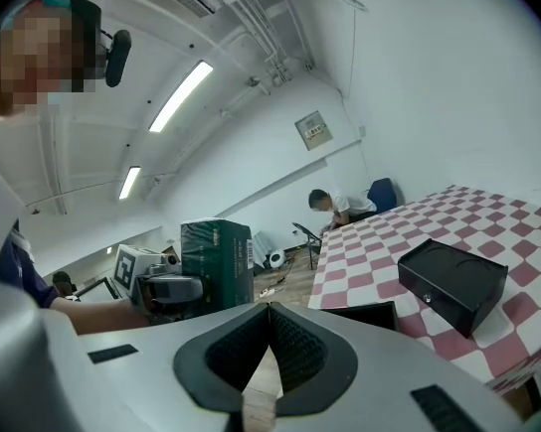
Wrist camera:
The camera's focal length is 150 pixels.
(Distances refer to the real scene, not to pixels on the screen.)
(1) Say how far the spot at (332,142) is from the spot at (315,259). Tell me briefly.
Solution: About 1.94 meters apart.
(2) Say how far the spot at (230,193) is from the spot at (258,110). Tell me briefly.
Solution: About 1.76 meters apart.
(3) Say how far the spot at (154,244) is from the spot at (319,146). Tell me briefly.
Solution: About 5.52 meters apart.
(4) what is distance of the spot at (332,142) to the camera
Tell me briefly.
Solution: Somewhere near 2.27 meters.
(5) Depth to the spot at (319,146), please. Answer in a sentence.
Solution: That's 2.36 meters.
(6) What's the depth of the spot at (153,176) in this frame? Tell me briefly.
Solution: Approximately 3.14 meters.
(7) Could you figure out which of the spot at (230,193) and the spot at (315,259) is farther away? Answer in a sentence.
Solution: I'd go with the spot at (230,193).
